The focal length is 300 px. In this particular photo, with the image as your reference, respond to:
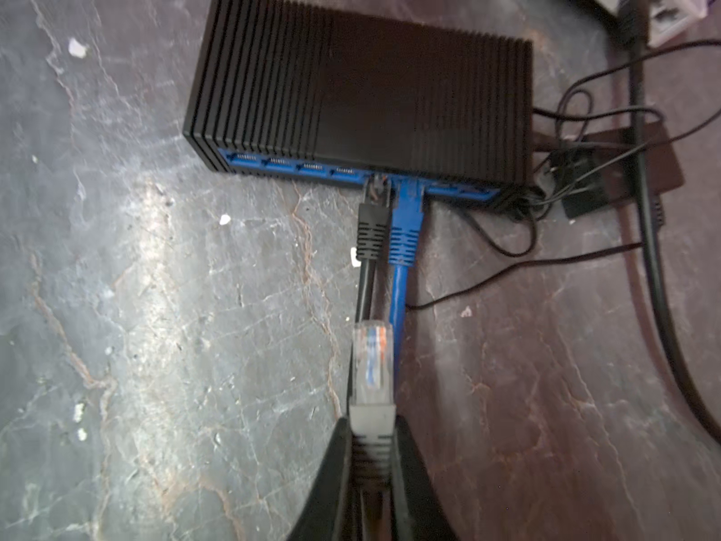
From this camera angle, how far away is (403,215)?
0.129 meters

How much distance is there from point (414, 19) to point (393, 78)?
3.02 inches

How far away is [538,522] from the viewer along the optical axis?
143 millimetres

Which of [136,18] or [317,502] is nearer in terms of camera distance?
[317,502]

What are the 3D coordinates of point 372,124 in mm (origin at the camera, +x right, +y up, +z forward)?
(5, 55, 121)

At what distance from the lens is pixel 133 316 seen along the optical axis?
130mm

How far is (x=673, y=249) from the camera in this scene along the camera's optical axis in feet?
0.571

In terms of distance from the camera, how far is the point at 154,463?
0.125 meters

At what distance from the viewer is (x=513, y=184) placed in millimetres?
124

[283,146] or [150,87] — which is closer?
[283,146]

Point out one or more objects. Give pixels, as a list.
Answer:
- black cable [371, 228]
- blue cable [403, 228]

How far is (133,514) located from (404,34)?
213mm

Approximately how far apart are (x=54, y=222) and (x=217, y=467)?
0.389ft

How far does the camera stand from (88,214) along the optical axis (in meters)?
0.133

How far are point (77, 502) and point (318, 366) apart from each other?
0.329 ft

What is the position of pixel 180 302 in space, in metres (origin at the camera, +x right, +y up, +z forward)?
(-0.078, -0.013, 0.134)

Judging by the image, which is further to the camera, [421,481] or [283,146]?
[283,146]

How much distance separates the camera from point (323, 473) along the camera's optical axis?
0.072 m
